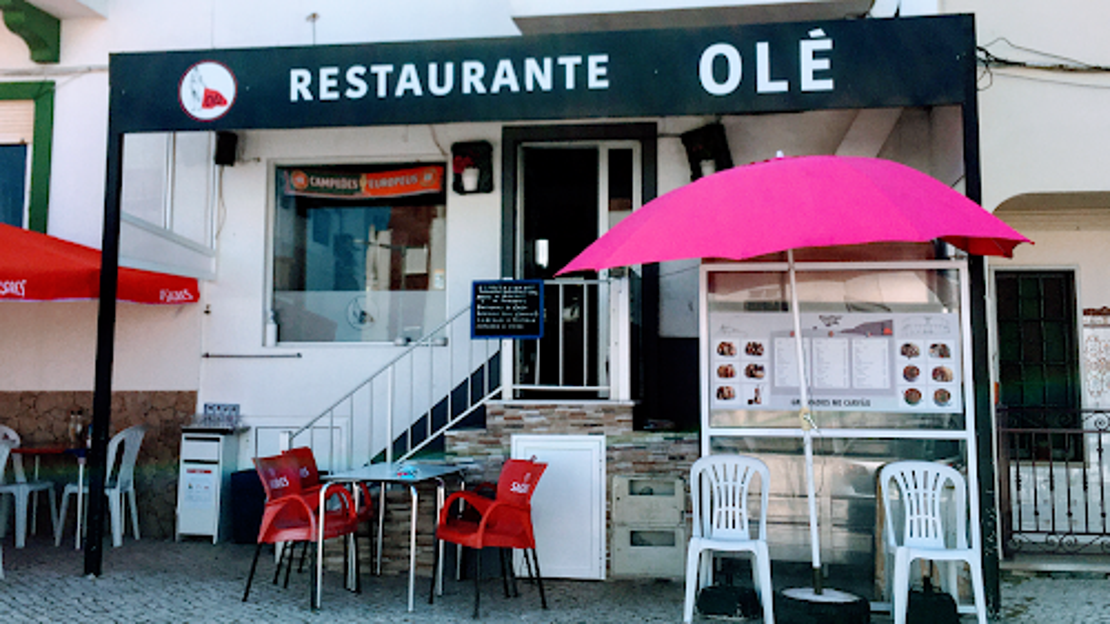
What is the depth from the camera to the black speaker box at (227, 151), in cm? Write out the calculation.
Opposite edges: (227, 131), (225, 166)
Physical span across the view ~ 33.5 cm
Apparent span = sqrt((227 - 225)**2 + (166 - 131)**2) = 35 px
Focal length ~ 840 px
Distance from the camera = focal length * physical span / apparent span = 840 * 33.5 / 35 = 804.0 cm
